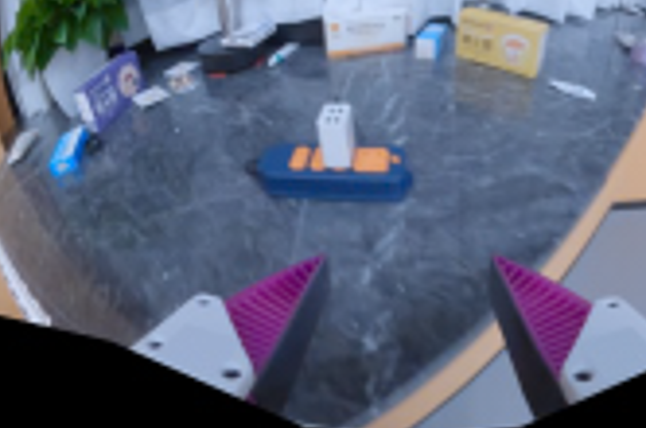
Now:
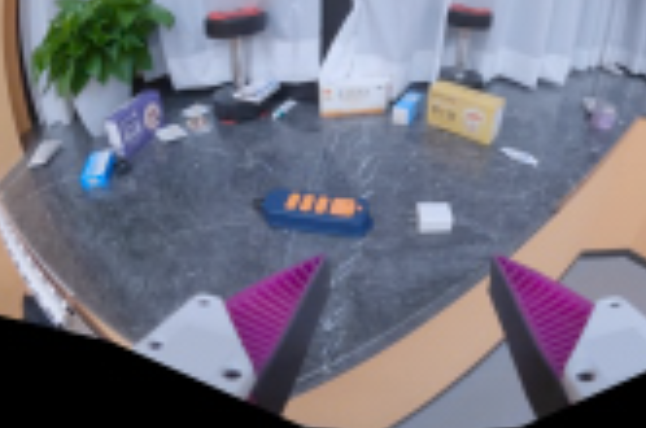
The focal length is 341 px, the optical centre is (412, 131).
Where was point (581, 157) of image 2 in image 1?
[634, 92]
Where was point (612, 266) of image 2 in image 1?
[644, 219]
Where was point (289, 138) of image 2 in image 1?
[291, 86]
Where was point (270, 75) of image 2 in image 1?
[264, 17]
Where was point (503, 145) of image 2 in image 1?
[551, 79]
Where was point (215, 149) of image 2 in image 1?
[201, 108]
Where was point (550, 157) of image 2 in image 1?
[603, 91]
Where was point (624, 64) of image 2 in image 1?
[644, 5]
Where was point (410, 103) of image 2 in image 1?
[435, 33]
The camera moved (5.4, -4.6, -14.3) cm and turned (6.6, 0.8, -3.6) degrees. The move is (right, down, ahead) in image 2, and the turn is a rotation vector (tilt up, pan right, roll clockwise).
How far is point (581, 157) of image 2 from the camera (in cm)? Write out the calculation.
In image 1: (634, 92)
Lens distortion: too large to triangulate
Depth by eye ≈ 77.1 cm
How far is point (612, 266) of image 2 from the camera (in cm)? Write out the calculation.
In image 1: (644, 219)
Lens distortion: too large to triangulate
Depth by eye ≈ 152.2 cm
